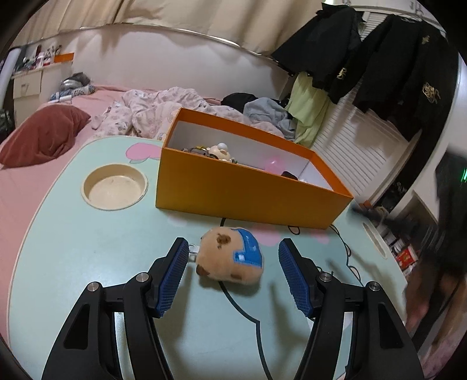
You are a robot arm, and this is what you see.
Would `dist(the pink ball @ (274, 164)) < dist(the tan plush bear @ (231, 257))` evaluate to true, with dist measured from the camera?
No
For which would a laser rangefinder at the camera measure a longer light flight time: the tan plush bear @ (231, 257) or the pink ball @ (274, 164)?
The pink ball
